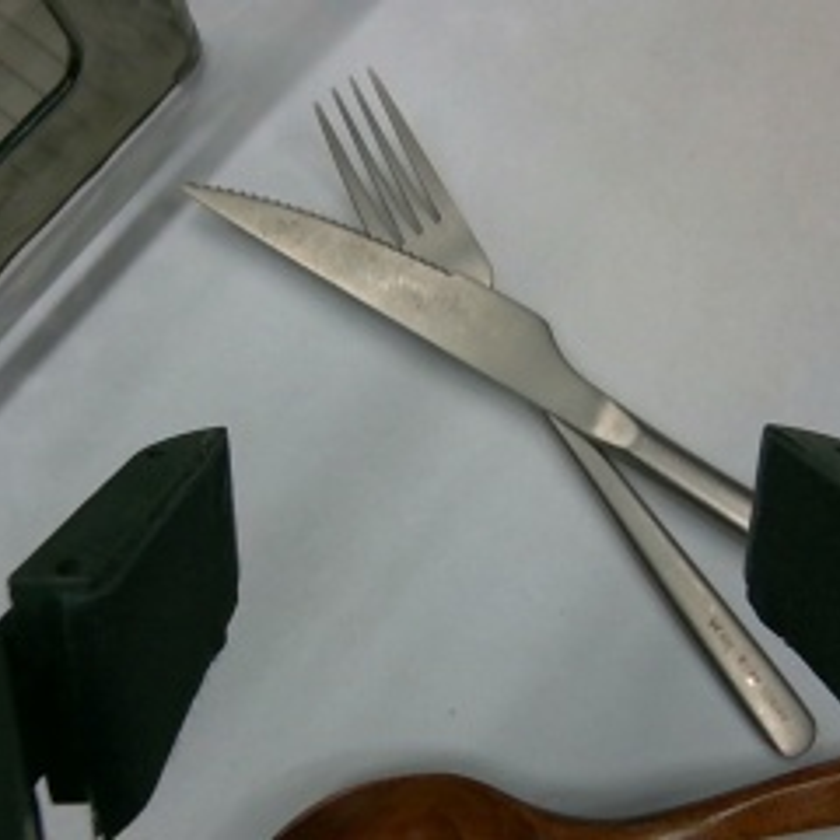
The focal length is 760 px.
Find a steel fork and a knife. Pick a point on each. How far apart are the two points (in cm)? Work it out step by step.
Steel fork: at (411, 215), depth ~ 20.1 cm
Knife: at (456, 313), depth ~ 19.1 cm
Difference across the image ~ 3.0 cm
Depth difference = 20.1 - 19.1 = 1.0 cm
Total distance = sqrt(difference across the image**2 + depth difference**2) = sqrt(3.0**2 + 1.0**2) = 3.2 cm
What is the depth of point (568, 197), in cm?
20.4
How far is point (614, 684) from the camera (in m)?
0.18
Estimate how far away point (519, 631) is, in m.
0.18
